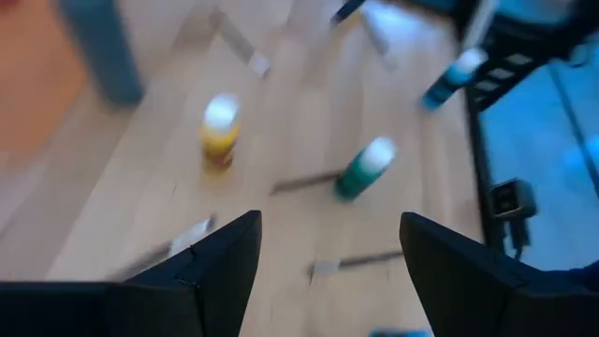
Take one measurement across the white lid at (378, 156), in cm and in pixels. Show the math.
Actual size: about 2.8 cm
Edges: (368, 145), (387, 165)
Size in pixels = sqrt((387 - 368)^2 + (165 - 145)^2) = 28 px
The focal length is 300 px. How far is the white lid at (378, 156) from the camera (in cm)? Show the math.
Distance = focal length * actual size / size in pixels = 300 * 2.8 / 28 = 30.0 cm
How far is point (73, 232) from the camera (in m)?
0.284
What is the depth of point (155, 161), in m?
0.336
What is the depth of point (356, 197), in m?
0.379
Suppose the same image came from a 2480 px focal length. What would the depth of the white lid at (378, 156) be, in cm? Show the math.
Distance = focal length * actual size / size in pixels = 2480 * 2.8 / 28 = 248.0 cm
